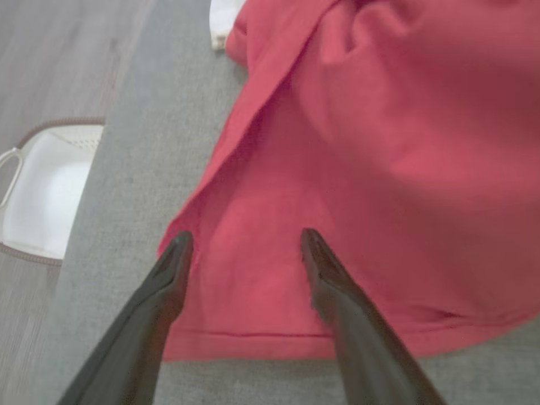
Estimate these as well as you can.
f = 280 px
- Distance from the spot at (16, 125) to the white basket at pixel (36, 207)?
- 39.5 cm
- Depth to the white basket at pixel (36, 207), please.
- 45.6 cm
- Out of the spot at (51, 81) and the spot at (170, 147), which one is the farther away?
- the spot at (51, 81)
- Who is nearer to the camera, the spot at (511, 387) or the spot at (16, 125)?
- the spot at (511, 387)
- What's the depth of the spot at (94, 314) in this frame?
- 12.6 cm
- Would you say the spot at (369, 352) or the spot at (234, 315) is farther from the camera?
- the spot at (234, 315)
